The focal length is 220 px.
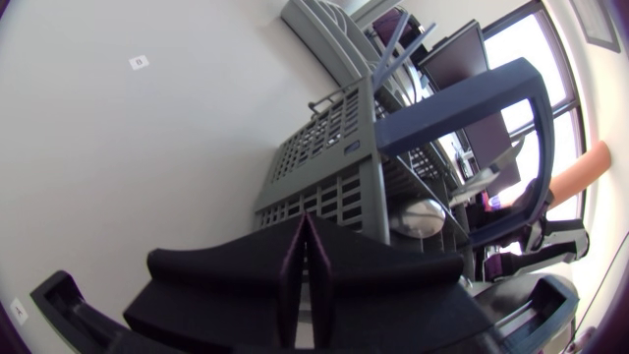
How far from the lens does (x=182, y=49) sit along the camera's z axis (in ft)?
0.614

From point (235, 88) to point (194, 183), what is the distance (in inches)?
4.48

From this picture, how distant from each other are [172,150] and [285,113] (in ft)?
0.463

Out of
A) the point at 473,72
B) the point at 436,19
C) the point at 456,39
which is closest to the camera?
the point at 456,39

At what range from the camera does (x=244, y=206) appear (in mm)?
174

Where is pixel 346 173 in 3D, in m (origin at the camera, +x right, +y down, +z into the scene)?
(0.023, 0.007, 0.120)

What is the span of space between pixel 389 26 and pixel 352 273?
135.1 cm

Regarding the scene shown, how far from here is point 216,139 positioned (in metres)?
0.181

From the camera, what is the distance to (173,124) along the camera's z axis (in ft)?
0.514

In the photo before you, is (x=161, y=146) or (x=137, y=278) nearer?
(x=137, y=278)

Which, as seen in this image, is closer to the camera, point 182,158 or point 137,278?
point 137,278

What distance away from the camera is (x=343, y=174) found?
12.1cm

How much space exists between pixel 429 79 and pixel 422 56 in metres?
0.165

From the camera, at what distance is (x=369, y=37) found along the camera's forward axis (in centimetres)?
113.0

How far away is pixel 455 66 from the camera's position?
979 millimetres

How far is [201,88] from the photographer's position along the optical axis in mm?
188

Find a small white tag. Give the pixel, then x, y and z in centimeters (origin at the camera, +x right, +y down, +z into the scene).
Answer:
[139, 61], at (-15.3, -9.1, 14.8)

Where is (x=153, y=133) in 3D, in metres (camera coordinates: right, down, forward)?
(-0.116, -0.021, 0.142)

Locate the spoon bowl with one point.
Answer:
[423,210]
